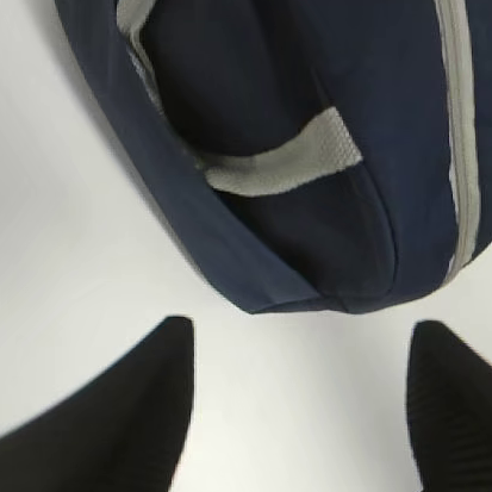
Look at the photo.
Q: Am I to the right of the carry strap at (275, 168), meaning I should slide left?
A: Yes.
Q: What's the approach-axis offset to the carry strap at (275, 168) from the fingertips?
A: Around 0.14 m to go.
